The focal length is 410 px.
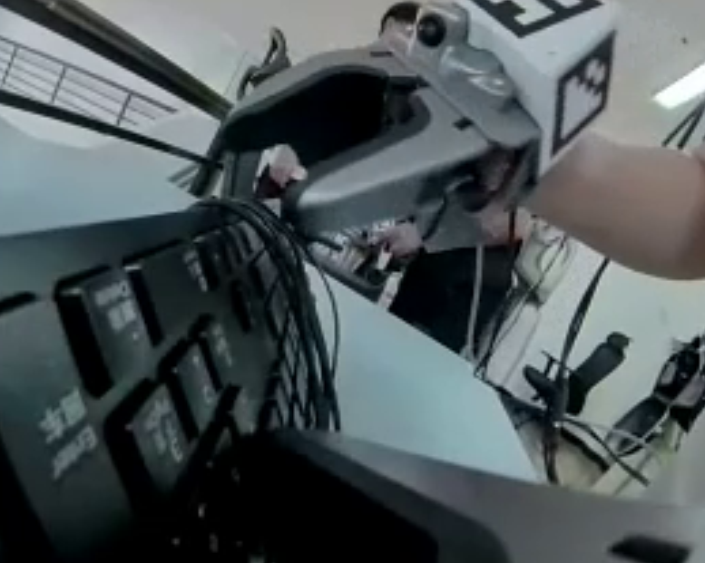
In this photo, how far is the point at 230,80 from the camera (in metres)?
4.80

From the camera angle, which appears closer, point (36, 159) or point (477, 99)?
point (477, 99)

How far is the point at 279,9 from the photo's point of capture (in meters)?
4.45

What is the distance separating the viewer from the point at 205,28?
14.589ft

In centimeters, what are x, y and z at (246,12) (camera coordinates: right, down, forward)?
(-107.9, -335.0, 441.7)

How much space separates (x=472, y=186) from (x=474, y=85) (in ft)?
0.16

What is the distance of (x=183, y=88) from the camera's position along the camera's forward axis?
1.05 m

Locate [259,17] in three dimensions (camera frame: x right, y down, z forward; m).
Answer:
(-0.920, -3.268, 4.473)

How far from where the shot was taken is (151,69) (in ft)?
2.90

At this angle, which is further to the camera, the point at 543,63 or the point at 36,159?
the point at 36,159

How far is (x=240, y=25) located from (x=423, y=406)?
17.740 ft

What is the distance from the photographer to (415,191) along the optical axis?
0.620 feet

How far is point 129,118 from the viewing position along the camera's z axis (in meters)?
4.77

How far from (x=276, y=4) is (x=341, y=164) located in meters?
5.44

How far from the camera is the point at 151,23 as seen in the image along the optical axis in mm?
4300

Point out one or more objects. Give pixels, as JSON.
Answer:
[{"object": "keyboard", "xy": [44, 395]}]

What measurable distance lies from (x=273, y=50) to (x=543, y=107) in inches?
44.39
